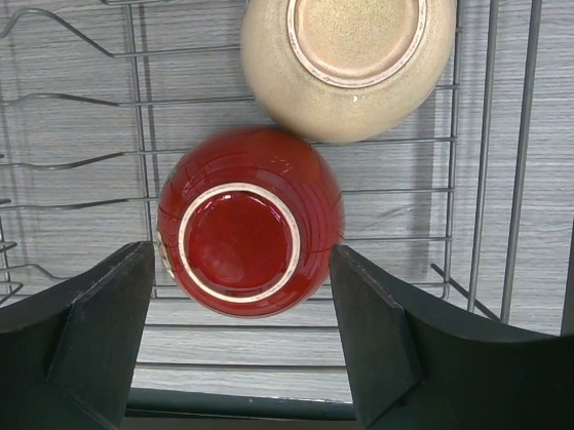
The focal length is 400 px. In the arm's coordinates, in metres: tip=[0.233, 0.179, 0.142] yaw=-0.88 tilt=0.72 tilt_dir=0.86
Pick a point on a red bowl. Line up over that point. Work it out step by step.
Red bowl: pixel (251, 225)
Spot straight below the gripper: (253, 231)
Gap right in the picture: about -0.001 m
Gap up in the picture: about 0.003 m
Picture right, in the arm's axes = (cos(yaw), sin(yaw)) = (cos(-0.88), sin(-0.88)) = (0.637, -0.771)
Picture up, in the arm's axes = (-sin(yaw), cos(yaw)) = (0.771, 0.637)
Move = gap right * picture right + gap up * picture up = -0.001 * (0.637, -0.771) + 0.003 * (0.771, 0.637) = (0.002, 0.003) m
Target = tip + move = (0.233, 0.179) + (0.002, 0.003) = (0.235, 0.182) m
Length of the move = sqrt(0.002^2 + 0.003^2) = 0.004 m
Lined up already (within 0.02 m)? 0.004 < 0.02, so yes
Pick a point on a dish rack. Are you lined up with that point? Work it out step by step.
Dish rack: pixel (75, 76)
Spot straight below the gripper: (253, 231)
Gap right in the picture: about -0.133 m
Gap up in the picture: about 0.085 m
Picture right, in the arm's axes = (cos(yaw), sin(yaw)) = (cos(-0.88), sin(-0.88)) = (0.637, -0.771)
Picture up, in the arm's axes = (-sin(yaw), cos(yaw)) = (0.771, 0.637)
Move = gap right * picture right + gap up * picture up = -0.133 * (0.637, -0.771) + 0.085 * (0.771, 0.637) = (-0.019, 0.157) m
Target = tip + move = (0.233, 0.179) + (-0.019, 0.157) = (0.214, 0.336) m
Length of the move = sqrt((-0.019)^2 + 0.157^2) = 0.158 m
Lined up (within 0.02 m)? 0.158 >= 0.02, so no
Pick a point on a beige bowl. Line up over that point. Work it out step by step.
Beige bowl: pixel (346, 40)
Spot straight below the gripper: (253, 231)
Gap right in the picture: about 0.039 m
Gap up in the picture: about 0.085 m
Picture right, in the arm's axes = (cos(yaw), sin(yaw)) = (cos(-0.88), sin(-0.88)) = (0.637, -0.771)
Picture up, in the arm's axes = (-sin(yaw), cos(yaw)) = (0.771, 0.637)
Move = gap right * picture right + gap up * picture up = 0.039 * (0.637, -0.771) + 0.085 * (0.771, 0.637) = (0.090, 0.024) m
Target = tip + move = (0.233, 0.179) + (0.090, 0.024) = (0.323, 0.203) m
Length of the move = sqrt(0.090^2 + 0.024^2) = 0.093 m
Lined up already (within 0.02 m)? 0.093 >= 0.02, so no
